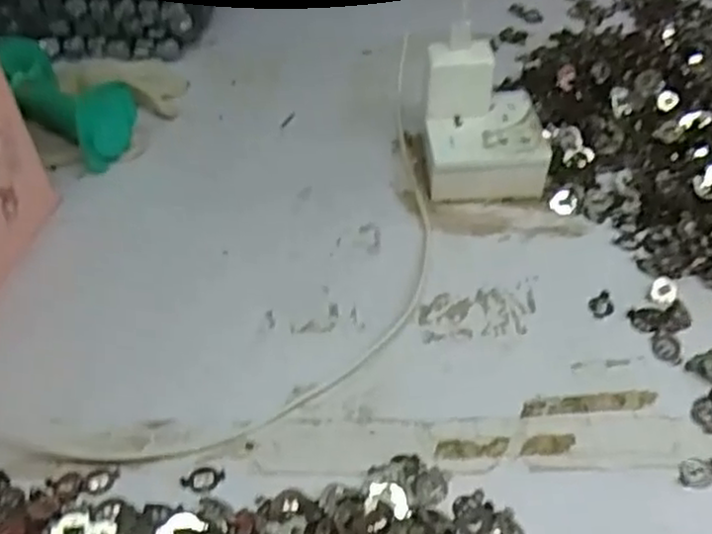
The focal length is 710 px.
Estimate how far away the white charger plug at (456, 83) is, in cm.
53.7
